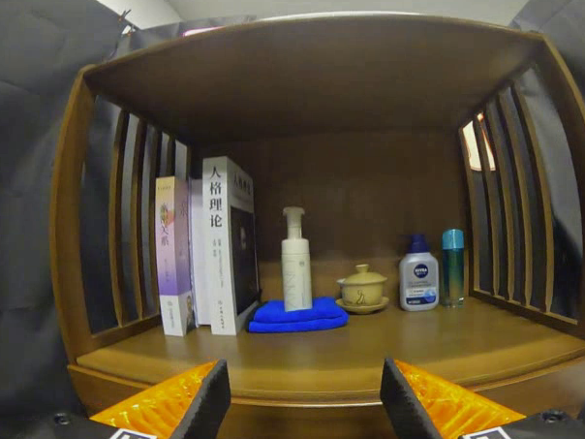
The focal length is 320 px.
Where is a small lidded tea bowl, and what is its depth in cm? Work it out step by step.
Position in the image: (362, 288)
Edges: (339, 289), (386, 289)
Size in the image = 386 - 339 = 47 px
Real size ≈ 7.4 cm
Distance from the camera = focal length × real size / size in the image = 320 × 7.4 / 47 = 50.4 cm
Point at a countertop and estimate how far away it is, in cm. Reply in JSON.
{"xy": [361, 358], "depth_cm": 30.0}
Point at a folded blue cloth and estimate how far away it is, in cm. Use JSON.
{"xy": [298, 316], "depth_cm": 40.9}
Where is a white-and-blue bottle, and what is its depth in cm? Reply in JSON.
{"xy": [418, 275], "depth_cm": 47.0}
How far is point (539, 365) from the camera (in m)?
0.210
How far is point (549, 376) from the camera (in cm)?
19.7
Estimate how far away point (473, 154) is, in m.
0.511
